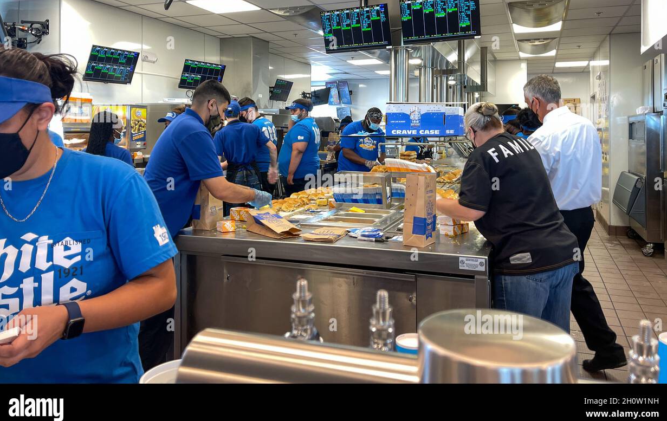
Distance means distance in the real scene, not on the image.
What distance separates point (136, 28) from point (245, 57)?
2503 mm

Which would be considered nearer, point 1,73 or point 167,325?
point 1,73

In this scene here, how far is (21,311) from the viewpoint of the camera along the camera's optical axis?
117 centimetres

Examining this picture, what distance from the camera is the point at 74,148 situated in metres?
6.67

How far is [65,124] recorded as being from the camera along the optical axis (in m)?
6.99

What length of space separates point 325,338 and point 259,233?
0.71m

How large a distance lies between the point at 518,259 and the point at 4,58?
2.24m

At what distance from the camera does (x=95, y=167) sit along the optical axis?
1.39m

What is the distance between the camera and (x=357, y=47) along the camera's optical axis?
5.82 metres

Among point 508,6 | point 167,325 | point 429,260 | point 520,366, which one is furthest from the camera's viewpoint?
point 508,6

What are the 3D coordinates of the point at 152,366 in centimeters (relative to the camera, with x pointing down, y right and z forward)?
(89, -104, 299)

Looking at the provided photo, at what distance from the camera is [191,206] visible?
122 inches

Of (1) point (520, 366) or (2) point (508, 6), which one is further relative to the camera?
(2) point (508, 6)

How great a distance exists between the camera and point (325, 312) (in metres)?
2.82

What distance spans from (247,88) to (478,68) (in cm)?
547

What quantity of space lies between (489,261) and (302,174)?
462 centimetres

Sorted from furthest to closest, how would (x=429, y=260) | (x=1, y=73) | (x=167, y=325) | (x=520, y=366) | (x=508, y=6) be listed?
(x=508, y=6)
(x=167, y=325)
(x=429, y=260)
(x=1, y=73)
(x=520, y=366)

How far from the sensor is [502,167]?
2.55 metres

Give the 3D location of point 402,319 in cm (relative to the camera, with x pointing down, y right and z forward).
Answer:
(56, 36, 266)

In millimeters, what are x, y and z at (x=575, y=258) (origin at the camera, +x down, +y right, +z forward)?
(246, 1245, 2677)

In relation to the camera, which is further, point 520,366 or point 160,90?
point 160,90

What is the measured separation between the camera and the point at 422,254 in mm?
2551

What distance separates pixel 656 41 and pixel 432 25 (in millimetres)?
2584
